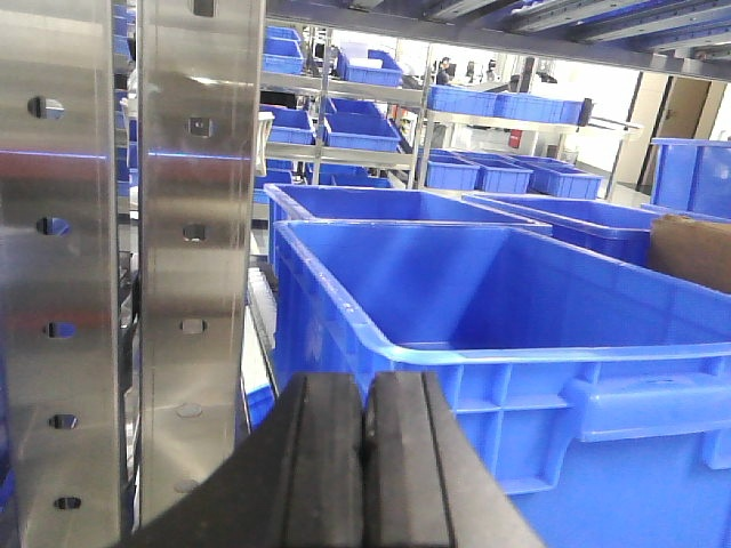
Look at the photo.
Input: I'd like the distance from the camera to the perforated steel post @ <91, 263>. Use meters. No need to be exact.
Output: About 0.24 m.
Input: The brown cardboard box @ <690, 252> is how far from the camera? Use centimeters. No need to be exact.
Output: About 72 cm.
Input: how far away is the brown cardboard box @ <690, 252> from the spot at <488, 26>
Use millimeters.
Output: About 567 mm.
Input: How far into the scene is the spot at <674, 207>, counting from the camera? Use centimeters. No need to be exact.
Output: About 117 cm.
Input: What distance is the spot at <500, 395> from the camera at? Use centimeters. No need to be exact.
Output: About 28 cm.
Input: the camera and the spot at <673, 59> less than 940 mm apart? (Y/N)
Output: N.
